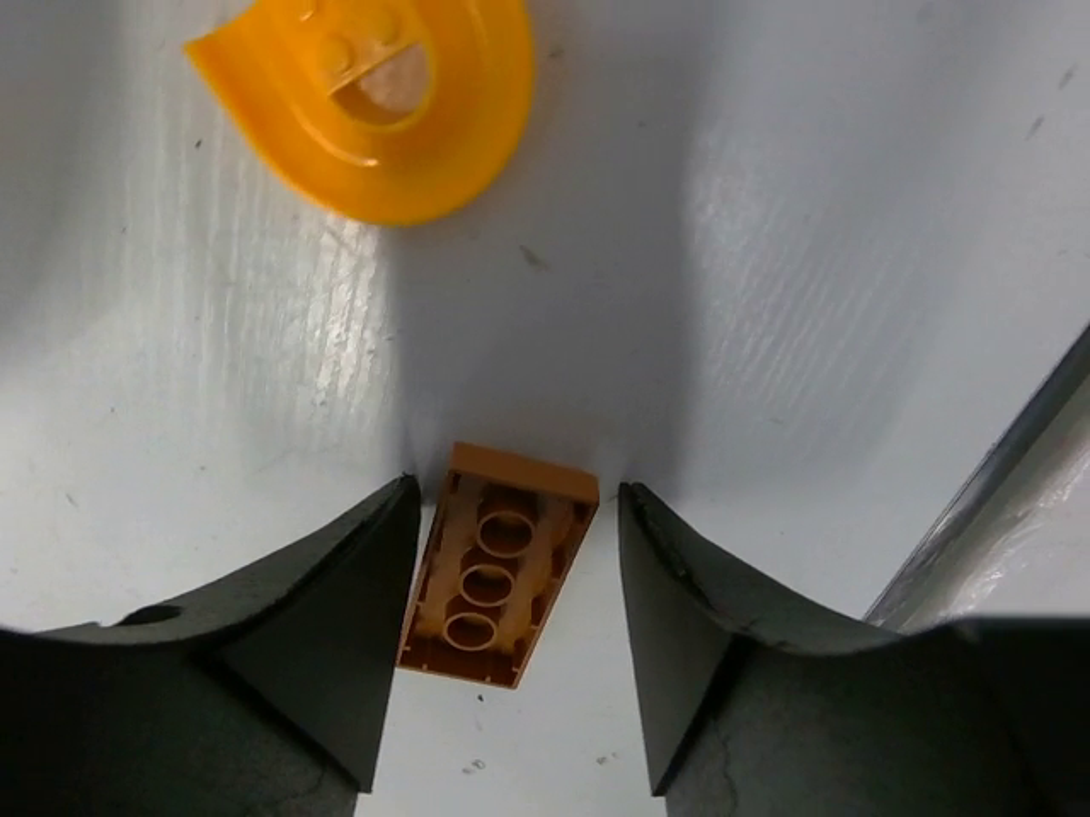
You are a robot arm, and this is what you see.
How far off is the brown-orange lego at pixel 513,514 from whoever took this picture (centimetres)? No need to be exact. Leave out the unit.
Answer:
14
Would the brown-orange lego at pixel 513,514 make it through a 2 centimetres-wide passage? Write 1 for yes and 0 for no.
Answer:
0
